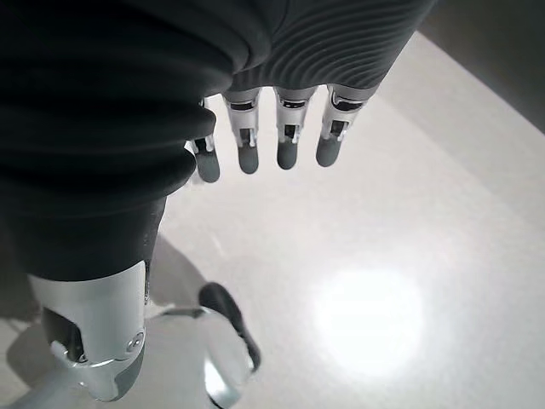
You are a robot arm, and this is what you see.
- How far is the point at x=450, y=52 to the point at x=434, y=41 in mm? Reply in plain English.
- Roughly 44 mm.
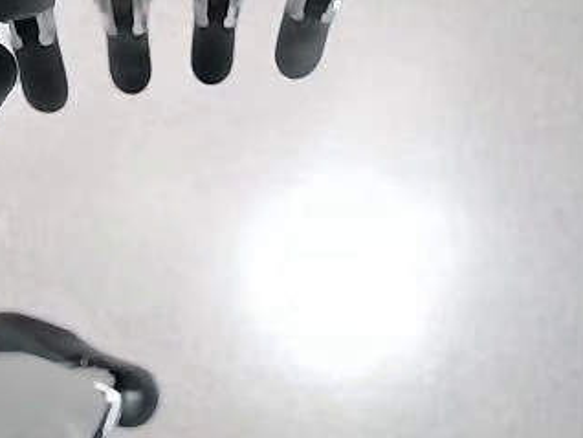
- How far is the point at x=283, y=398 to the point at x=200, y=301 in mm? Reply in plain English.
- Roughly 135 mm.
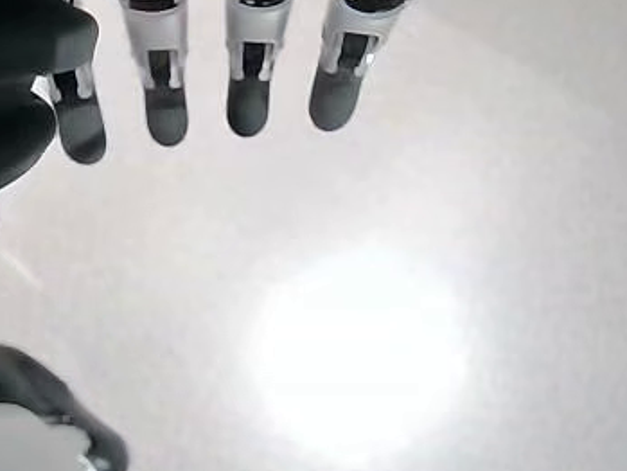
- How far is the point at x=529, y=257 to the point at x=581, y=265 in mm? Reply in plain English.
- Roughly 58 mm.
